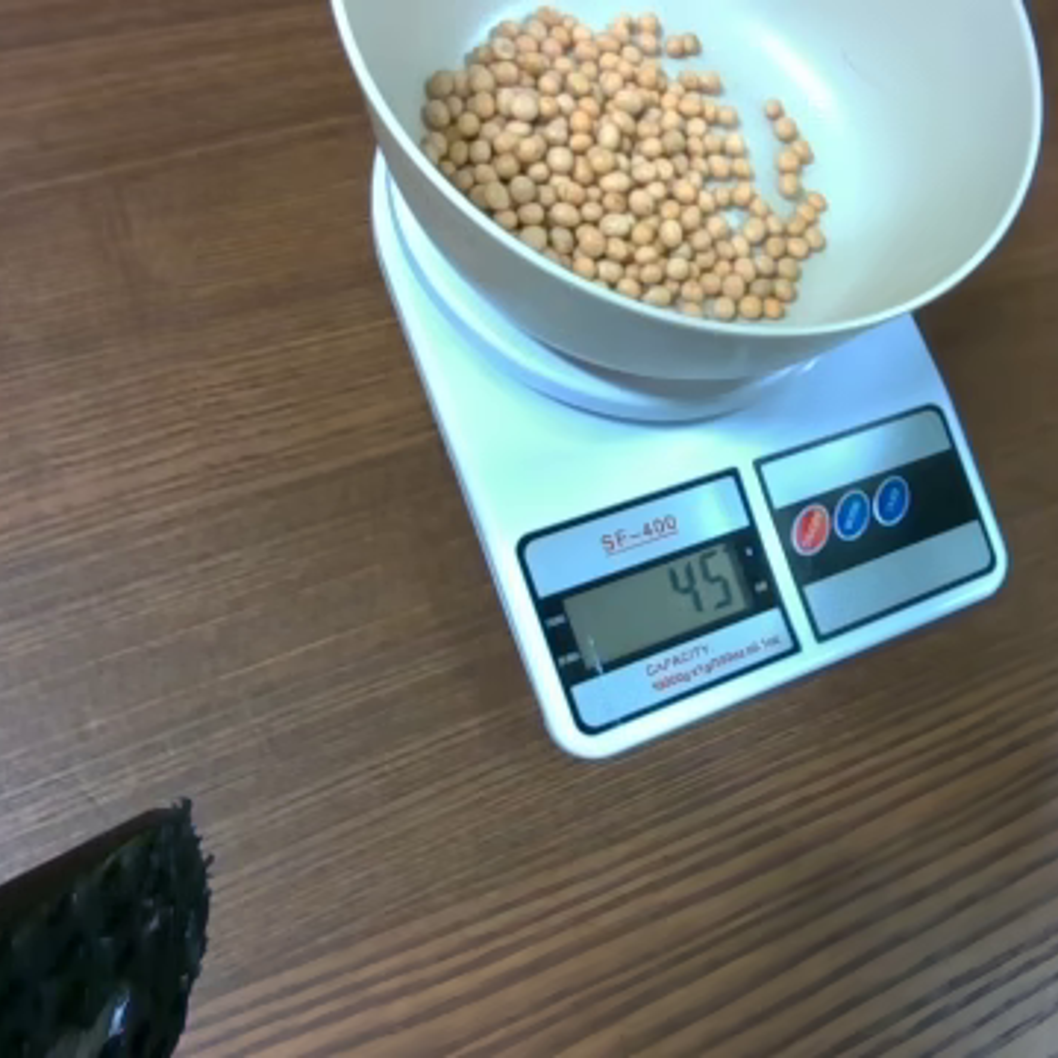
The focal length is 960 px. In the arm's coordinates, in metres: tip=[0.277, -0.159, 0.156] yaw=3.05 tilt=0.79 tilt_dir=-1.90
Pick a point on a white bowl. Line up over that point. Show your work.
White bowl: pixel (906, 77)
Spot straight below the gripper: (516, 844)
Gap right in the picture ≈ 0.090 m
Gap up in the picture ≈ 0.204 m
Picture right, in the arm's axes = (cos(yaw), sin(yaw)) = (cos(3.05), sin(3.05)) = (-0.996, 0.091)
Picture up, in the arm's axes = (-sin(yaw), cos(yaw)) = (-0.091, -0.996)
Move = gap right * picture right + gap up * picture up = 0.090 * (-0.996, 0.091) + 0.204 * (-0.091, -0.996) = (-0.108, -0.195) m
Target = tip + move = (0.277, -0.159) + (-0.108, -0.195) = (0.169, -0.354) m
Distance to move = sqrt((-0.108)^2 + (-0.195)^2) = 0.223 m
Lined up already (within 0.02 m)? 0.223 >= 0.02, so no
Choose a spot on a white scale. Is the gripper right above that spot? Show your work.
White scale: pixel (736, 527)
Spot straight below the gripper: (516, 844)
Gap right in the picture ≈ 0.054 m
Gap up in the picture ≈ 0.085 m
Picture right, in the arm's axes = (cos(yaw), sin(yaw)) = (cos(3.05), sin(3.05)) = (-0.996, 0.091)
Picture up, in the arm's axes = (-sin(yaw), cos(yaw)) = (-0.091, -0.996)
Move = gap right * picture right + gap up * picture up = 0.054 * (-0.996, 0.091) + 0.085 * (-0.091, -0.996) = (-0.062, -0.080) m
Target = tip + move = (0.277, -0.159) + (-0.062, -0.080) = (0.215, -0.239) m
Distance to move = sqrt((-0.062)^2 + (-0.080)^2) = 0.101 m
Lined up (within 0.02 m)? 0.101 >= 0.02, so no
